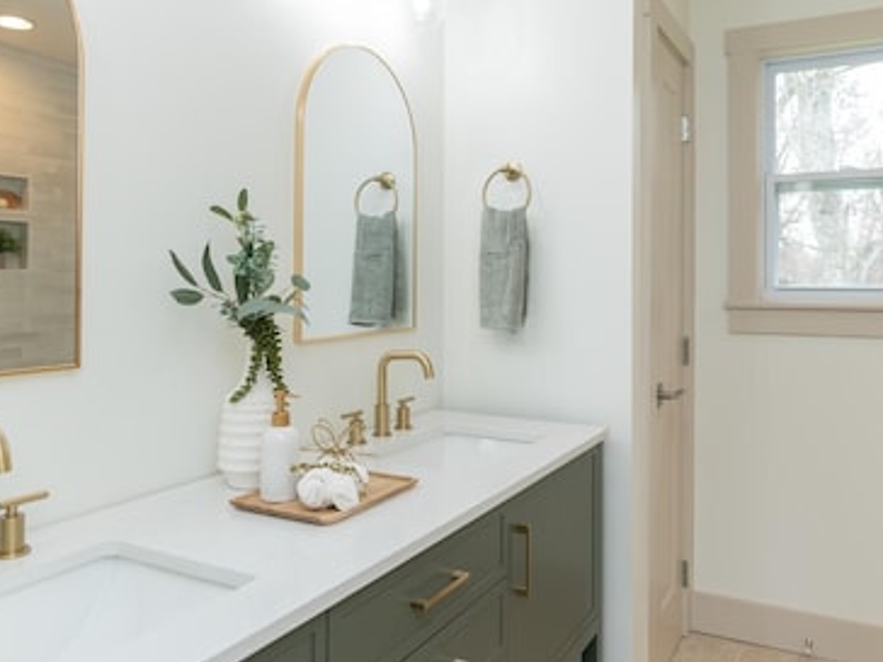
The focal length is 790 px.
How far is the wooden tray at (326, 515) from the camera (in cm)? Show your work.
Edge pixels: (237, 509), (418, 480)
Physical size ≈ 33.6 cm
Size in pixels = √((418 − 237)² + (509 − 480)²) = 183 px
Depth = focal length × physical size / size in pixels = 790 × 33.6 / 183 = 145.0 cm
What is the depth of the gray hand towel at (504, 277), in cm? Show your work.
Edge pixels: (506, 208), (501, 332)
Physical size ≈ 37.4 cm
Size in pixels = √((506 − 501)² + (332 − 208)²) = 124 px
Depth = focal length × physical size / size in pixels = 790 × 37.4 / 124 = 238.3 cm
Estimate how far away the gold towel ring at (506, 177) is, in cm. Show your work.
Edge pixels: (482, 187), (532, 187)
Physical size ≈ 15.6 cm
Size in pixels = 532 − 482 = 50 px
Depth = focal length × physical size / size in pixels = 790 × 15.6 / 50 = 246.5 cm
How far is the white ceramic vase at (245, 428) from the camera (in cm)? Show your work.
Edge pixels: (259, 379), (237, 491)
Physical size ≈ 23.2 cm
Size in pixels = √((259 − 237)² + (491 − 379)²) = 114 px
Depth = focal length × physical size / size in pixels = 790 × 23.2 / 114 = 160.8 cm
